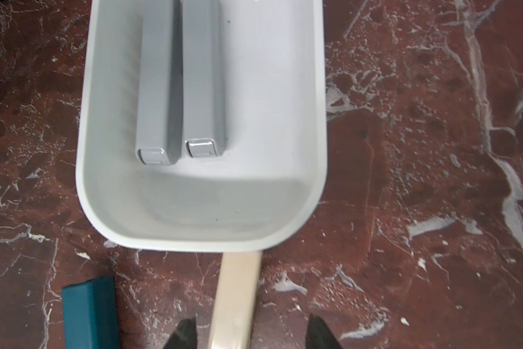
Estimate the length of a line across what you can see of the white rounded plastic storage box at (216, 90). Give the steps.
Real size ~ 16.5 cm
Opposite edges: (83, 90), (324, 90)
Apparent size = 324 - 83 = 241 px
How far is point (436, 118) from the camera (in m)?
0.217
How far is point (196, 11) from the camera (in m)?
0.224
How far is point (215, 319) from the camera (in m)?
0.189
